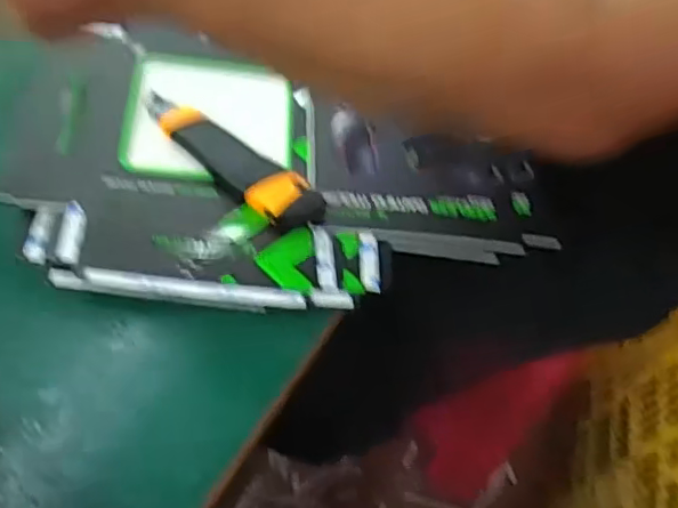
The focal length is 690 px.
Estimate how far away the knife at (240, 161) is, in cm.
50.8
